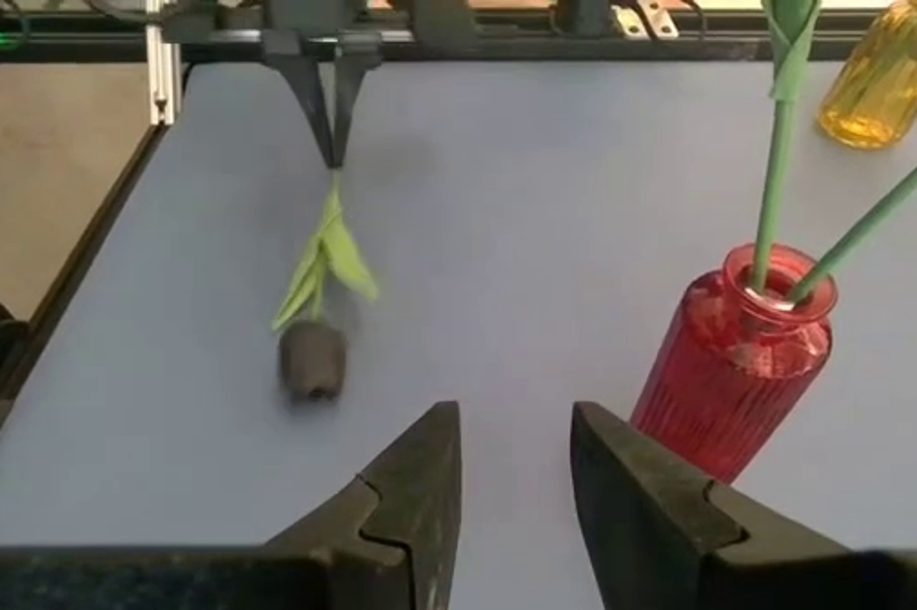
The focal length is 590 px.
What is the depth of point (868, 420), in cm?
30.3
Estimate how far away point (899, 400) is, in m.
0.311
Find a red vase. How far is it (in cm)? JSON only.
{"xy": [741, 356], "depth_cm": 18.7}
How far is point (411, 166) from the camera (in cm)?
44.5
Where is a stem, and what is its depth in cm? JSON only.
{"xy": [783, 108], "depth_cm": 15.1}
